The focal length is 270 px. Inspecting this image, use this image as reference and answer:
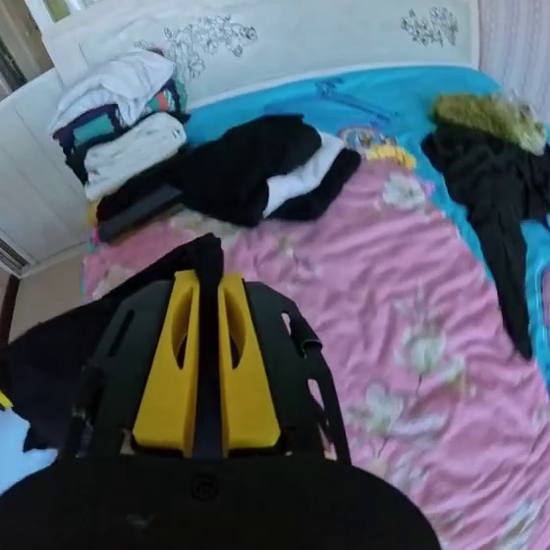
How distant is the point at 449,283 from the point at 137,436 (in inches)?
23.14

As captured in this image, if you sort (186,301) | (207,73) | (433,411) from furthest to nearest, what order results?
(207,73) > (433,411) > (186,301)

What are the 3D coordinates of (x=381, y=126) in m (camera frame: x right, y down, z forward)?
(0.359, -0.458, 0.787)

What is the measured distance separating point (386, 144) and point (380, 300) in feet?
1.615

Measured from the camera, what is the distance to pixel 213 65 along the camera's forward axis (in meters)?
0.775

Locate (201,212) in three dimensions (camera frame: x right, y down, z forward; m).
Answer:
(-0.172, -0.150, 0.631)

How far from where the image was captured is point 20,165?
33.47 inches

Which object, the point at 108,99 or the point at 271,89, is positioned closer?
the point at 108,99

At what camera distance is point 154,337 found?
0.255ft

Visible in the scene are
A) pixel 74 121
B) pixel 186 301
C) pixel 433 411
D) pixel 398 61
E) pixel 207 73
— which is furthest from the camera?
pixel 398 61

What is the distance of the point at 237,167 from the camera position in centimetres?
56.6

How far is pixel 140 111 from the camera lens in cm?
52.8

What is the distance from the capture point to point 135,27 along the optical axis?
58.8 centimetres

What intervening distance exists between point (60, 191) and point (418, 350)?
1.556 meters

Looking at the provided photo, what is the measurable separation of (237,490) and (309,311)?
454 mm

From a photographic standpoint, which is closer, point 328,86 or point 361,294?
point 361,294

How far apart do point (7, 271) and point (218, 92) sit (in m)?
1.679

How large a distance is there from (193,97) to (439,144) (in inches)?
32.03

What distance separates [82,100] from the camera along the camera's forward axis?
463mm

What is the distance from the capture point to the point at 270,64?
845 millimetres

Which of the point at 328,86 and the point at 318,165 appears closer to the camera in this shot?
the point at 318,165

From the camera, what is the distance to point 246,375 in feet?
0.241

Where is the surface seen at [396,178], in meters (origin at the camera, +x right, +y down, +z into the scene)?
(0.315, -0.236, 0.654)
